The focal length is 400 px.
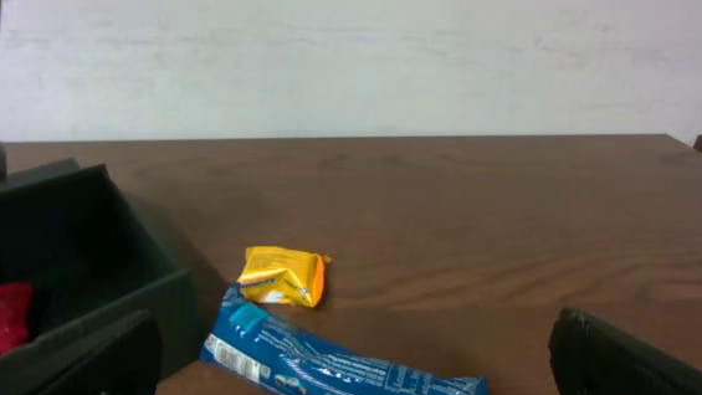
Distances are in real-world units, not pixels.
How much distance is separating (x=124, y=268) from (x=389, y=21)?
431mm

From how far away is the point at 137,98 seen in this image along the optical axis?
577 millimetres

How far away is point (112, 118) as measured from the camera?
23.26 inches

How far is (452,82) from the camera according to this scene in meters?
0.579

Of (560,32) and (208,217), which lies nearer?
(208,217)

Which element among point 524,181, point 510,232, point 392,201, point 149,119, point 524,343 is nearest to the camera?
point 524,343

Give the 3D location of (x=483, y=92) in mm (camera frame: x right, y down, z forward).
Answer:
(196, -154, 588)

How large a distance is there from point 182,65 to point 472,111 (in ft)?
1.389

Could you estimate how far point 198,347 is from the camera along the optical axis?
10.94 inches

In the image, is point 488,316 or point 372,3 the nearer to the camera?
point 488,316

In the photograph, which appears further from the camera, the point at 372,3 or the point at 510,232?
the point at 372,3

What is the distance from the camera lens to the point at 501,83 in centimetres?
58.2

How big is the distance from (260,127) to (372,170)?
20.0cm

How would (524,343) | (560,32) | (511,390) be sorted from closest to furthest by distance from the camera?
1. (511,390)
2. (524,343)
3. (560,32)

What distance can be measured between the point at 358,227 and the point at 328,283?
0.085 meters

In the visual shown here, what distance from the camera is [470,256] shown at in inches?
14.66

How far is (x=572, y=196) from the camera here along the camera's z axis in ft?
1.512

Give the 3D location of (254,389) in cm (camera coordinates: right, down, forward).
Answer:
(-6.3, 12.4, 26.1)

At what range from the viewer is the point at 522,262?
36.4 cm

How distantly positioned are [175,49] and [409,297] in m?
0.458

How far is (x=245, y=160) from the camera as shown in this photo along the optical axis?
1.767ft

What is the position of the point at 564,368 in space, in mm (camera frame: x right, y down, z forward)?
(47, 38, 89)

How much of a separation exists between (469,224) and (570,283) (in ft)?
0.357
